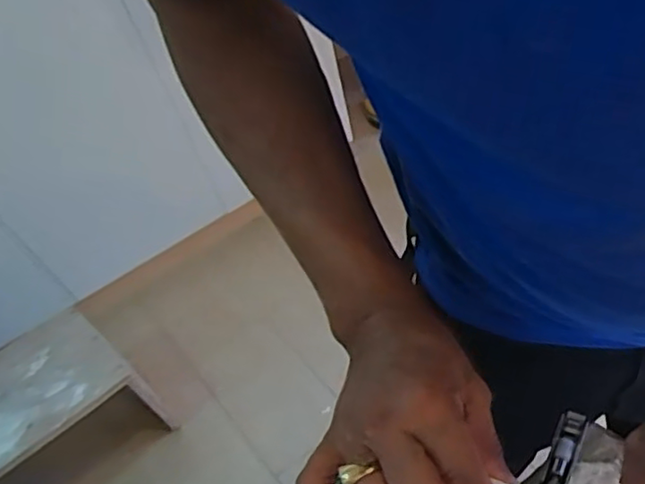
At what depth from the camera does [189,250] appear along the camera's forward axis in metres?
1.752

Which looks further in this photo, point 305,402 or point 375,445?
point 305,402

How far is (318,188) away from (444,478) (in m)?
0.182

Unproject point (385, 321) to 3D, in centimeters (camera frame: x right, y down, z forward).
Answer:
(3.7, 4.6, 35.5)

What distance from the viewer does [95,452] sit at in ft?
4.511

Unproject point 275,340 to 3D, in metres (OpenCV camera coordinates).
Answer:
(-0.102, 0.231, 1.468)

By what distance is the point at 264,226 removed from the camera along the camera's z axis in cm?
168.9

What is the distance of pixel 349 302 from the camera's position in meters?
0.376

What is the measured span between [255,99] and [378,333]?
156mm

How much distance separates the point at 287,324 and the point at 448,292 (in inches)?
41.23

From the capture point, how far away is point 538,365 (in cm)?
49.6

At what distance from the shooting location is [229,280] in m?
1.624

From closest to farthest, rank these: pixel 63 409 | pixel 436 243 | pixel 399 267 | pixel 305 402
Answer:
pixel 399 267
pixel 436 243
pixel 63 409
pixel 305 402

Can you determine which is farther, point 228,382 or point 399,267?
point 228,382

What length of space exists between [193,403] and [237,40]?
115.4 centimetres

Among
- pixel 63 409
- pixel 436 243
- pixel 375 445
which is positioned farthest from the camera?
pixel 63 409

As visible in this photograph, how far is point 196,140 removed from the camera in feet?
5.917

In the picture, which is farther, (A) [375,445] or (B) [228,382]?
(B) [228,382]

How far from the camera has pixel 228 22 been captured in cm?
38.6

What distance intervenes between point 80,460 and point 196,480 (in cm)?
24.7

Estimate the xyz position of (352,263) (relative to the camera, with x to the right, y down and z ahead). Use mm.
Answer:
(19, 13, 372)

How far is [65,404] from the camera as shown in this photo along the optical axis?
4.035 ft

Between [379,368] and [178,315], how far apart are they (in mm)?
1317
